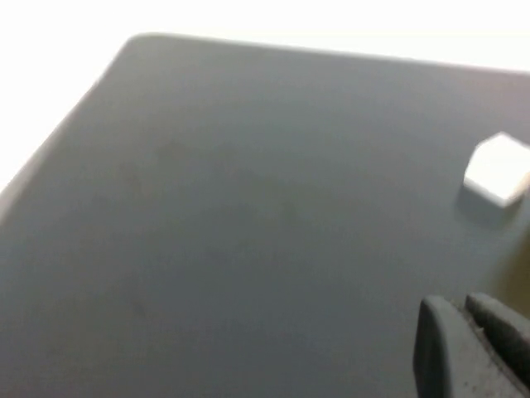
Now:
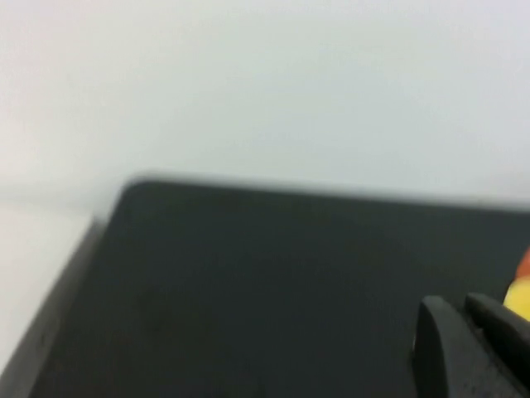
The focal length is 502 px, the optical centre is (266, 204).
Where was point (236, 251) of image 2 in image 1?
[257, 92]
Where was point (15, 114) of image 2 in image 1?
out of view
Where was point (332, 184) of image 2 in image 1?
[360, 51]
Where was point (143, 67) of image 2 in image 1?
out of view
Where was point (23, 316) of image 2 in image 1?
[19, 142]
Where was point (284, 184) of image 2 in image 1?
[307, 50]
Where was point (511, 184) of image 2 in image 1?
out of view
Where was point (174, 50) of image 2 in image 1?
out of view
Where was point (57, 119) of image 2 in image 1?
out of view
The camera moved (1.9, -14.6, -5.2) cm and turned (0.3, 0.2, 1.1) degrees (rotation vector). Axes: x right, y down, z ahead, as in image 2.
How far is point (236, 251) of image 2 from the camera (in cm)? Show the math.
Match in image 1: (257, 92)
Lens distortion: small
With the camera's turn undone = (257, 92) rotated by (-0.3, -0.2, -1.1) degrees = (253, 95)
Parallax in y = 95 − 251 = -156 px
Pixels from centre = 95 − 204 = -109 px
Depth = (focal length × move down − pixels from centre × move ahead) / parallax = (502 × (-14.6) − (-109) × (-5.2)) / (-156) = (-7329.2 − 566.8) / (-156) = -7896 / (-156) = 50.6 cm
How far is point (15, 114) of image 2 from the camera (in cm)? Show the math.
Match in image 1: out of view, so can't triangulate
Depth by eye ≈ 55.7 cm
